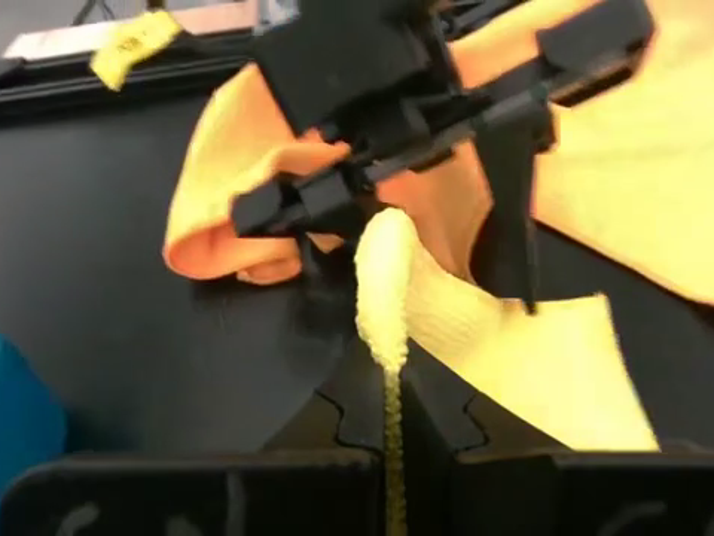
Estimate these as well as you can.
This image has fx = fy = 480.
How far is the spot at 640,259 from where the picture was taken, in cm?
26.2 centimetres.
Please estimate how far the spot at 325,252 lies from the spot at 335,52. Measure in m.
0.151 metres.
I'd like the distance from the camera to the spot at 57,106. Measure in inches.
16.9 inches.
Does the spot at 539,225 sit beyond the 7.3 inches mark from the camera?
Yes.
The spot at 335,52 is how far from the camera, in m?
0.156 metres.
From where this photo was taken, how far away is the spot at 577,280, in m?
0.265 metres.
